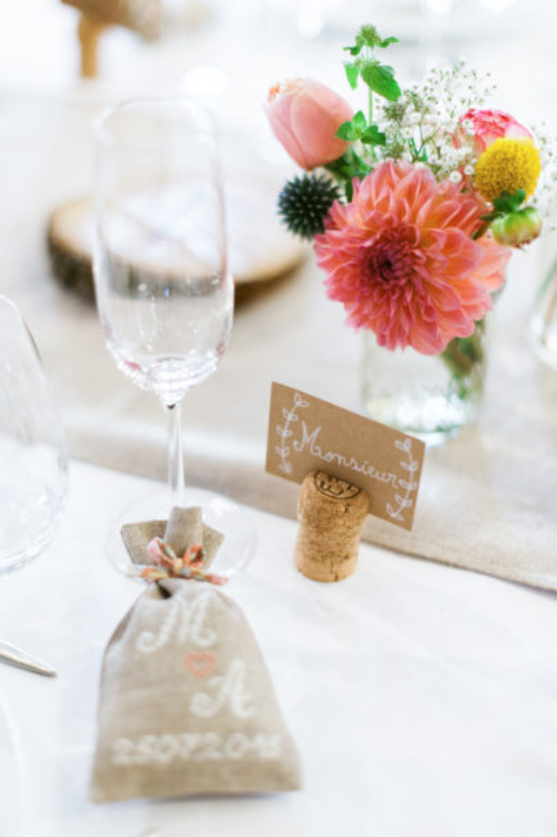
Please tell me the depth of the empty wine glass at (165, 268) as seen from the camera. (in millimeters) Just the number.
568
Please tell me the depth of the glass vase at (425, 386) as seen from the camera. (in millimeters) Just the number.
714
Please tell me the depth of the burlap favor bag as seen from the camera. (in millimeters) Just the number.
520
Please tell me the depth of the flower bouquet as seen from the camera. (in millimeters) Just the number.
584
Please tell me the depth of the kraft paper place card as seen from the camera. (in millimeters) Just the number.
602
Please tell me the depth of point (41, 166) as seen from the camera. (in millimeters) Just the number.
1056
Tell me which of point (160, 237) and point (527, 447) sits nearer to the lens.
point (160, 237)
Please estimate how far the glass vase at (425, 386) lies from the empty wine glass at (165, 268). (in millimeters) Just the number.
208
